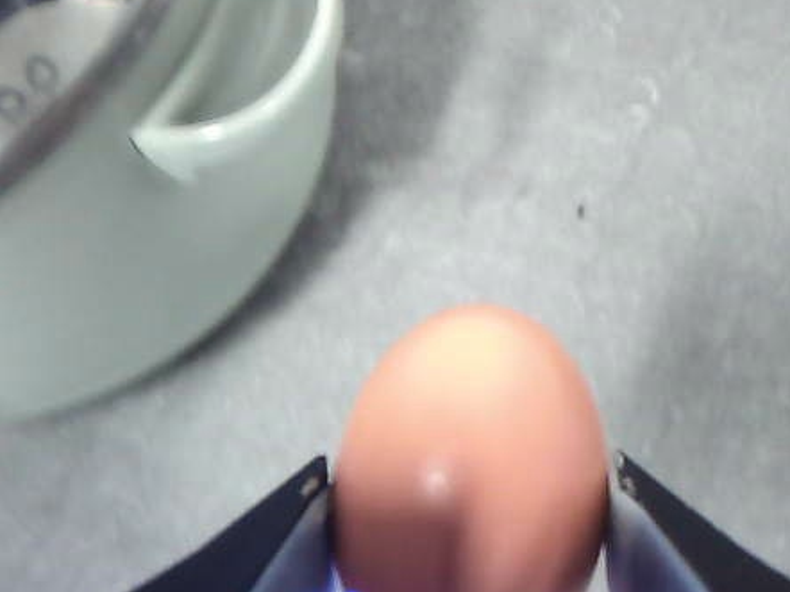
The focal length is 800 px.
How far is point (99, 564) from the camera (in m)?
0.298
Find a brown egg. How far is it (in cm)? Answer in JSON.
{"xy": [469, 492], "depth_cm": 10.5}
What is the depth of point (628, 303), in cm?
30.3
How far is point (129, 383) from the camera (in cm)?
31.6
